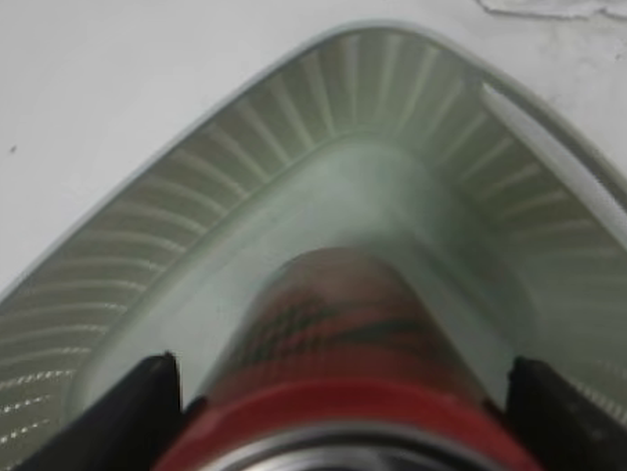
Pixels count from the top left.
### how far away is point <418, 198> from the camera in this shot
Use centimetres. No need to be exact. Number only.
25

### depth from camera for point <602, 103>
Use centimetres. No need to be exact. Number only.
25

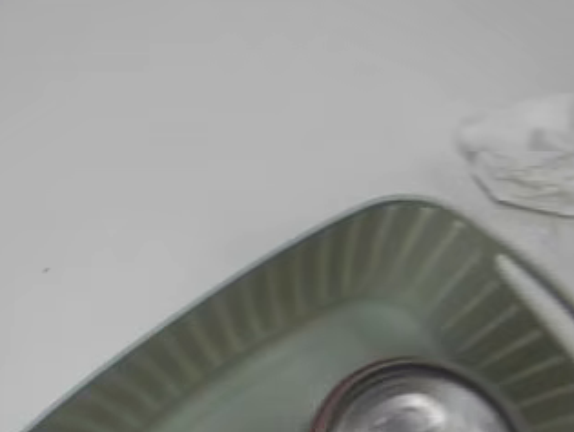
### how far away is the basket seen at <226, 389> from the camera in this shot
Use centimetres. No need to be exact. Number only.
36

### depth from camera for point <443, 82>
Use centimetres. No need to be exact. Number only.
42

